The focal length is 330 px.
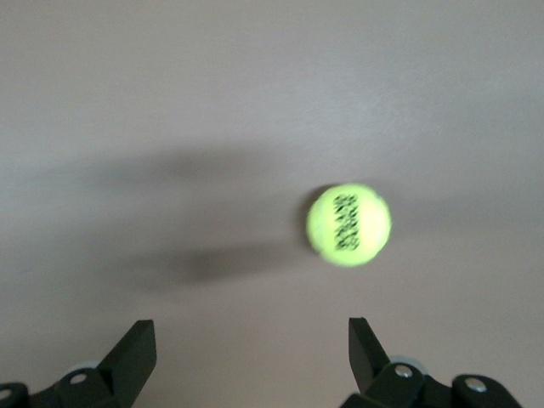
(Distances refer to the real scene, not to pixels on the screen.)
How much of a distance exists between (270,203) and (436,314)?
0.208 m

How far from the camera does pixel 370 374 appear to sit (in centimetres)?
11.5

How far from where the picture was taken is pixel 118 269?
318mm

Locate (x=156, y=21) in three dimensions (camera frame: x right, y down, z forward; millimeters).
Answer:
(-101, -159, 283)

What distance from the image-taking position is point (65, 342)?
329 mm

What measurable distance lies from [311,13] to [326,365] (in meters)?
0.342

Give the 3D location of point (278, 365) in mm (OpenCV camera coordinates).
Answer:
(5, 167, 342)

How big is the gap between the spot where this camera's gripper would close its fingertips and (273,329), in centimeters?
18.4

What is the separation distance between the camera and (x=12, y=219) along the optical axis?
1.004ft

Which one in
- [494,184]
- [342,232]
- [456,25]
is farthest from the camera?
[494,184]

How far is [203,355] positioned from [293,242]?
15.1cm

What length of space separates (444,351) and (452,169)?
0.193m

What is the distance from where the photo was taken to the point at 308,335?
33.7cm

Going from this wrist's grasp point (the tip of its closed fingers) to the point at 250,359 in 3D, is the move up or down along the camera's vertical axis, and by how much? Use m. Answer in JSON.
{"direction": "down", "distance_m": 0.101}

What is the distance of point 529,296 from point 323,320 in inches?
8.54

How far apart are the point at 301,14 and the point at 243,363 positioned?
0.340 m

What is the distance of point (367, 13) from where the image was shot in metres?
0.288

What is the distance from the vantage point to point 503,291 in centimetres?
33.7

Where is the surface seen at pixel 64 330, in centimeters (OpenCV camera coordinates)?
(-21.0, 12.5, 32.6)

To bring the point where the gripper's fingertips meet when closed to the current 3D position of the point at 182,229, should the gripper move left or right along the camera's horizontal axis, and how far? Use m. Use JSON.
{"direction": "left", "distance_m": 0.076}

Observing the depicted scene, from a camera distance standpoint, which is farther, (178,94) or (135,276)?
(135,276)

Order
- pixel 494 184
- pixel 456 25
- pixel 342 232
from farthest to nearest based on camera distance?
pixel 494 184 → pixel 456 25 → pixel 342 232

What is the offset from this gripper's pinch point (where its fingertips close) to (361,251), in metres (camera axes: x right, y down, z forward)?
(0.081, -0.023, 0.098)

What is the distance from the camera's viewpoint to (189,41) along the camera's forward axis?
286 mm

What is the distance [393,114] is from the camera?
0.993 feet

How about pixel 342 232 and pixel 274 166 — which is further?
pixel 274 166

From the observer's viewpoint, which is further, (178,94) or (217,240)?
(217,240)
